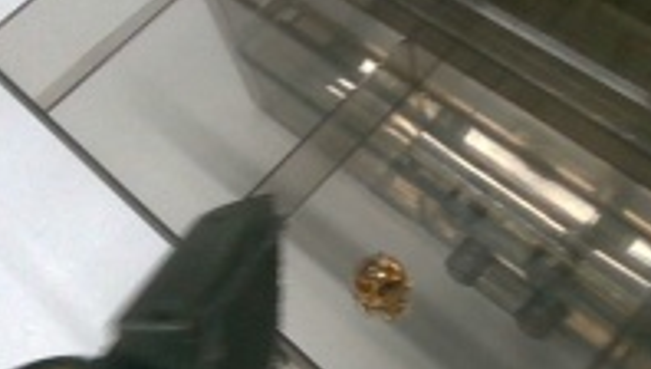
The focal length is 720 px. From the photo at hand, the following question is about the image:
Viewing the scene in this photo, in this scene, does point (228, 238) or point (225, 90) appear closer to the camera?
point (228, 238)

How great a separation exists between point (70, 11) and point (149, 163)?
0.314ft

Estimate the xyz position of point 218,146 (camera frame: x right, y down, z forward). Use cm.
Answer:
(-3.8, -1.4, 26.7)

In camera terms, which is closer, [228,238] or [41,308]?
[228,238]

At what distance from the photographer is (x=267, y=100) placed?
250 mm

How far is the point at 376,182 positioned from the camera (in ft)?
0.78

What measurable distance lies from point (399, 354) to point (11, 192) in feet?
0.52

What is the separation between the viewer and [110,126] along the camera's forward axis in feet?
0.92

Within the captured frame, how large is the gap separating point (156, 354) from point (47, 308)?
7.71 inches

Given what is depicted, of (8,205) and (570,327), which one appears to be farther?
(8,205)

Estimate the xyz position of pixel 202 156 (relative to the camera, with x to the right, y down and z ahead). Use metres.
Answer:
(-0.044, -0.010, 0.266)

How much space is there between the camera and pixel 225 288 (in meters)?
0.08

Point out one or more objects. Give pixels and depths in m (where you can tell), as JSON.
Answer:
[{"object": "small gold bead", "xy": [383, 284]}, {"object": "open drawer", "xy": [248, 133], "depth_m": 0.267}]

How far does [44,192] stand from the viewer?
0.895 ft

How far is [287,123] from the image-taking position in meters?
0.26

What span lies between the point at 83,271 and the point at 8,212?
0.04m

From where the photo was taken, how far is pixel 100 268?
0.25 m

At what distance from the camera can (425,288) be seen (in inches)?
8.75
